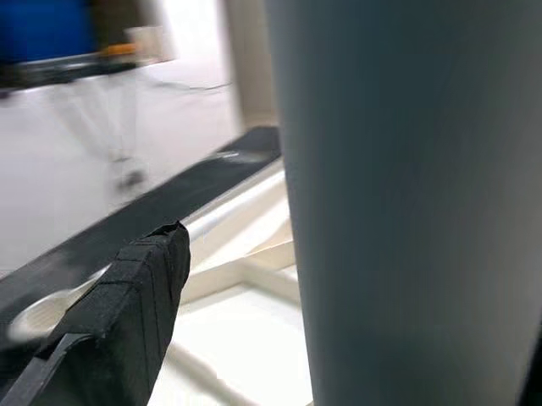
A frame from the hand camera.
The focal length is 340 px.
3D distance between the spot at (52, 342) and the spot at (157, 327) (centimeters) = 2
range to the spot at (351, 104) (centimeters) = 3
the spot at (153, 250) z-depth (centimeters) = 8
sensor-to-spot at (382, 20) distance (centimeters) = 3
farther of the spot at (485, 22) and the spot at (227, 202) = spot at (227, 202)
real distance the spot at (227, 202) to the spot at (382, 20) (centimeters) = 46
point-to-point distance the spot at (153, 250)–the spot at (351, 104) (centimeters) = 6
